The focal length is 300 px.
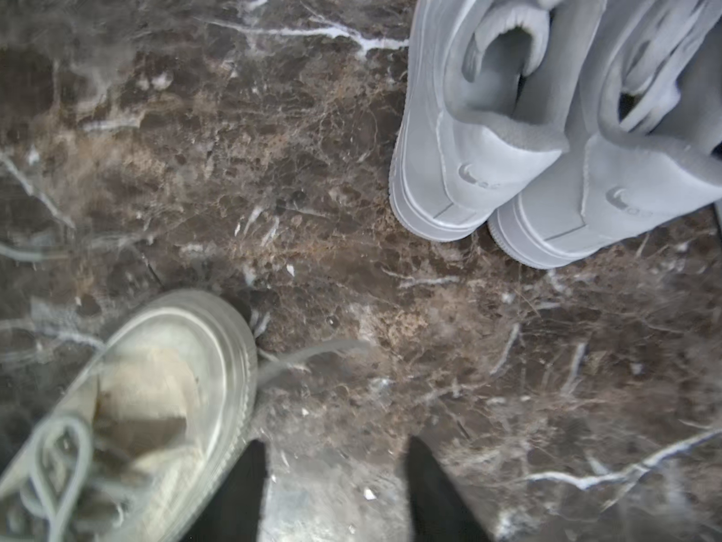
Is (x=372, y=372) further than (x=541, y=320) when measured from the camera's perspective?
No

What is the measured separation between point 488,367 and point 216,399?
0.192m

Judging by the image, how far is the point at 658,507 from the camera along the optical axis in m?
0.241

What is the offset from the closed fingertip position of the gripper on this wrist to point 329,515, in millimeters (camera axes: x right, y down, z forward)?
(-14, 103, 109)

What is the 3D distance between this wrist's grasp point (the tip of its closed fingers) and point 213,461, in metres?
0.121

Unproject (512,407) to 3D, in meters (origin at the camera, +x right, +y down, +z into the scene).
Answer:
(0.111, 0.095, 0.236)

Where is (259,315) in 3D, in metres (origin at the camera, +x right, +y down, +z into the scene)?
(-0.075, 0.030, 0.216)

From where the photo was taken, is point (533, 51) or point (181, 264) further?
point (181, 264)

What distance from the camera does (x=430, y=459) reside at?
3.06 inches

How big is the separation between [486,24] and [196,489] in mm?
290

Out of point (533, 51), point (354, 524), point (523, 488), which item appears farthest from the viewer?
point (523, 488)

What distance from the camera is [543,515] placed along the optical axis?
0.226 m

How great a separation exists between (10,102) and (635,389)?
524 millimetres

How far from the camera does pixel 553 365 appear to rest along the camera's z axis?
0.246m

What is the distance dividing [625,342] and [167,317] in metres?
0.332

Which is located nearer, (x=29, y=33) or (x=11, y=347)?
(x=11, y=347)

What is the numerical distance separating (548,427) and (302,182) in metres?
0.253

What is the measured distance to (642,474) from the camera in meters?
0.243

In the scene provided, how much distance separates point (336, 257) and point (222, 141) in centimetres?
12.5

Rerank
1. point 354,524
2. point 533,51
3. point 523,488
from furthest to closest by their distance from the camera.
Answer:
point 523,488 > point 354,524 > point 533,51

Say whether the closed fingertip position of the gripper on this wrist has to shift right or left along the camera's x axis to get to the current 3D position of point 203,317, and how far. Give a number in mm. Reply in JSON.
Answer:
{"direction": "left", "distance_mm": 90}

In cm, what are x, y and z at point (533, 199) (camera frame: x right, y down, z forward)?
(10.8, -4.2, 20.5)

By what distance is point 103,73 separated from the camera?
0.226 m

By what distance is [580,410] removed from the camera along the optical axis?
0.244 meters

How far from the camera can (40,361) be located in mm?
187

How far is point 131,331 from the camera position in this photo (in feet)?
0.516

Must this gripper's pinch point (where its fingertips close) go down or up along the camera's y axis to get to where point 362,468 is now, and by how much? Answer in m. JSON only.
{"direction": "down", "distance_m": 0.076}
